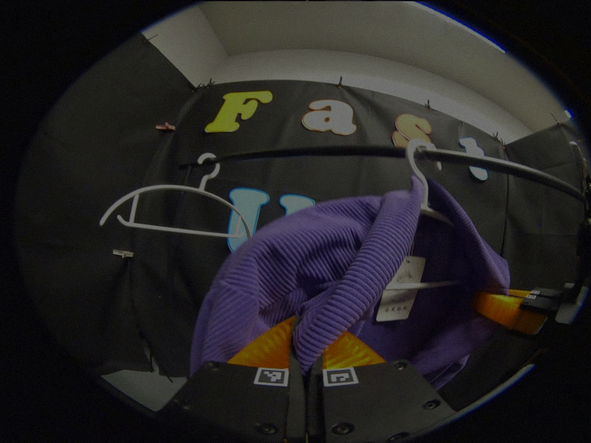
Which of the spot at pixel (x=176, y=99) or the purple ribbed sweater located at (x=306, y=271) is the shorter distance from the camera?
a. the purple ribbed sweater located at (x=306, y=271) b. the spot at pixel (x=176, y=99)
a.
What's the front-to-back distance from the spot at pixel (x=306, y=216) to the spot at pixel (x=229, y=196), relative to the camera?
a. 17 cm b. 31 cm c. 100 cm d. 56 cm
d.
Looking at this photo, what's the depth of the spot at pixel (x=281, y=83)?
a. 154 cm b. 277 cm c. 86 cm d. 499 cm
c.
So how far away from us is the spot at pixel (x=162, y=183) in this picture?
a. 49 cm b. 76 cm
b.
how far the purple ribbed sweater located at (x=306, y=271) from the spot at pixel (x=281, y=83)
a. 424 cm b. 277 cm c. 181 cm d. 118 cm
d.
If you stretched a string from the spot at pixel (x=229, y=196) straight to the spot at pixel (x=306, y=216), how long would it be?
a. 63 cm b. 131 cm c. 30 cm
a.
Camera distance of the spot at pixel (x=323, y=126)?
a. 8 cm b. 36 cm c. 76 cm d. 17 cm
c.
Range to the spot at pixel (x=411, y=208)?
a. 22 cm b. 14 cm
b.
